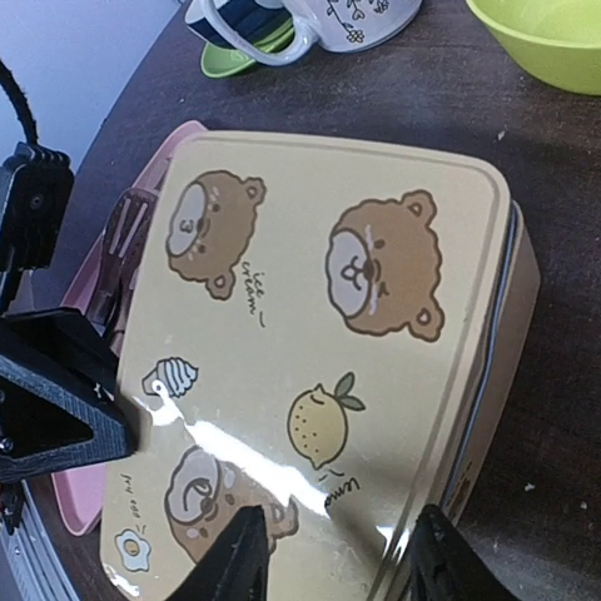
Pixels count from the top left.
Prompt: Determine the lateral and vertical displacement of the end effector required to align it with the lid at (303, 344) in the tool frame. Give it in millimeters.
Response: Aligning the claw with the lid at (303, 344) in the gripper's own frame takes 9 mm left and 32 mm up.

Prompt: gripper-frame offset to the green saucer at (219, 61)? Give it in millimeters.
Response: Shift 106 mm left, 150 mm up and 340 mm forward.

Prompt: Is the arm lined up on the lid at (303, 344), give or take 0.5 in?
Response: Nope.

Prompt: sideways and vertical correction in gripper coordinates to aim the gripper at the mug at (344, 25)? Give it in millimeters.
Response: The sideways and vertical offset from the gripper's axis to the mug at (344, 25) is 6 mm right and 151 mm up.

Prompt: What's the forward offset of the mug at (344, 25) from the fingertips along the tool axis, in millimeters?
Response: About 212 mm, forward only.

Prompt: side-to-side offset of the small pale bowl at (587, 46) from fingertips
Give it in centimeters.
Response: 8.7 cm right, roughly.

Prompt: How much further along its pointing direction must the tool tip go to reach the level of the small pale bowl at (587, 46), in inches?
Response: 2.9 in more.

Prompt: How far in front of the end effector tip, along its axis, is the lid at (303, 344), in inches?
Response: The lid at (303, 344): 1.3 in.

